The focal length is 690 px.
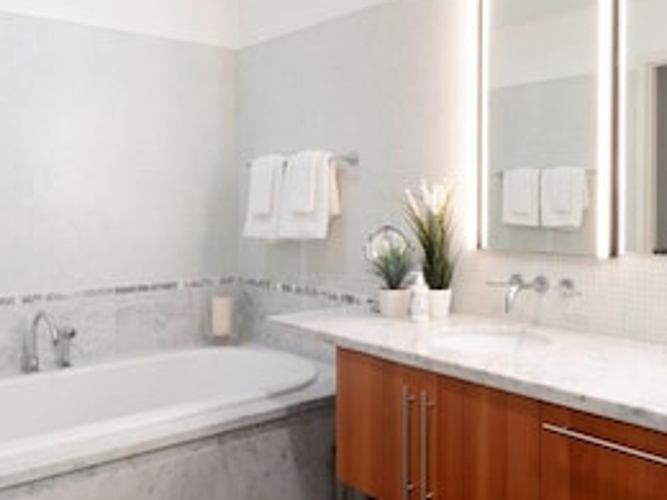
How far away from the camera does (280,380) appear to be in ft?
10.3

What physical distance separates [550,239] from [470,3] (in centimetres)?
94

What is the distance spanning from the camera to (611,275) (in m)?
2.06

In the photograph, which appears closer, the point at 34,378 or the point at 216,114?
the point at 34,378

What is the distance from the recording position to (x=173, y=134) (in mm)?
3628

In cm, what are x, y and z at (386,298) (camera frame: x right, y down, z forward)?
(21, 18, 257)

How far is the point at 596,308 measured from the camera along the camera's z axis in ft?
6.90

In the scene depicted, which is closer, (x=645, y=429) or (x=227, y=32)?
(x=645, y=429)

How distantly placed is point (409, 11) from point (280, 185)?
100 cm

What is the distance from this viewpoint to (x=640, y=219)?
1975 millimetres

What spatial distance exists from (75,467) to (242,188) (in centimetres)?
190

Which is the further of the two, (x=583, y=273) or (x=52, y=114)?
(x=52, y=114)

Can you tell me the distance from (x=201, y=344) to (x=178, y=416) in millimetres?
1241

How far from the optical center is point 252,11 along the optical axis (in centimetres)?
369

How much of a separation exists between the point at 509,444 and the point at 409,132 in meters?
1.46

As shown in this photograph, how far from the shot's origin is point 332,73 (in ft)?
10.3

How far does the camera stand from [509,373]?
166cm

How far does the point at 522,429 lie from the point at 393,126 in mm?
1535

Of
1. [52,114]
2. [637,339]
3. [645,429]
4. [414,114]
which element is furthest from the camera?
[52,114]

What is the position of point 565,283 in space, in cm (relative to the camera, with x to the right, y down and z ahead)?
(78, 11, 220)

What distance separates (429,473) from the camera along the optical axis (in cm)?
194

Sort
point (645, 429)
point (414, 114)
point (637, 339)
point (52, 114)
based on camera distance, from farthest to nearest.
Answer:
point (52, 114) → point (414, 114) → point (637, 339) → point (645, 429)

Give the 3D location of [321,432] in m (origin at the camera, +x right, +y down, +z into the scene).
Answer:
(-0.02, 0.71, 2.75)
